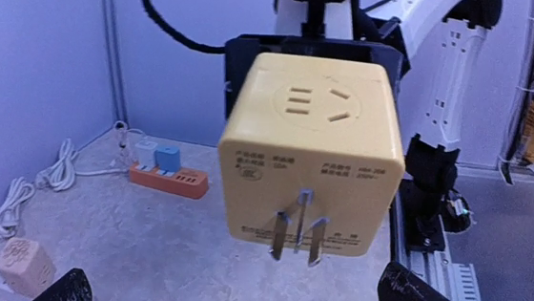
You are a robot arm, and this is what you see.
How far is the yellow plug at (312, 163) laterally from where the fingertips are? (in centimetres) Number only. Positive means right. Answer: 2.3
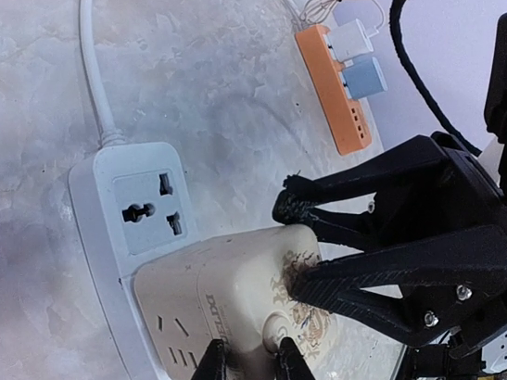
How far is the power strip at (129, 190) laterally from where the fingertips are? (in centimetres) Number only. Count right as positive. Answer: -5.2
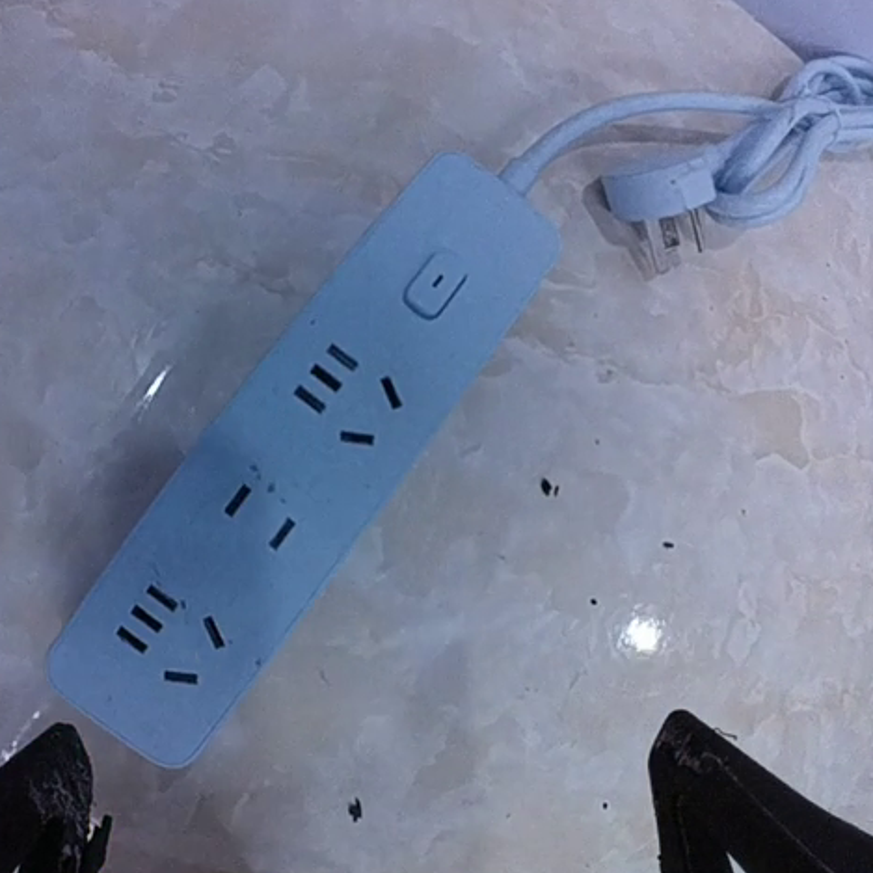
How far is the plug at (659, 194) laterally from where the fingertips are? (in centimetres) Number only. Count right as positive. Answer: 8.9
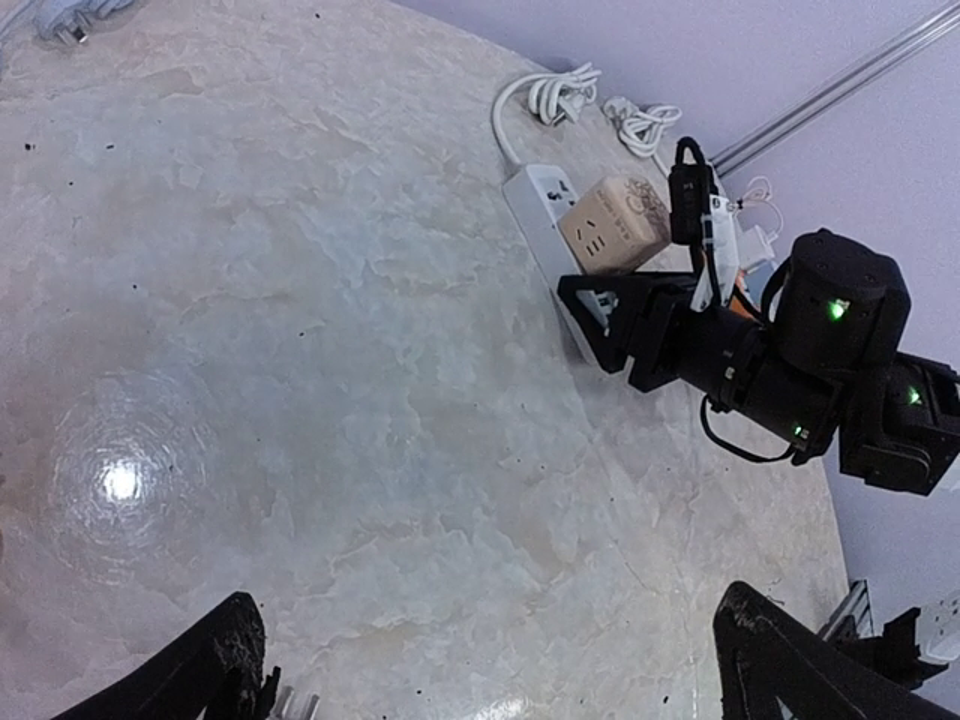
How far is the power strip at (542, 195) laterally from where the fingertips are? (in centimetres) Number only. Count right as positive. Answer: 4.7
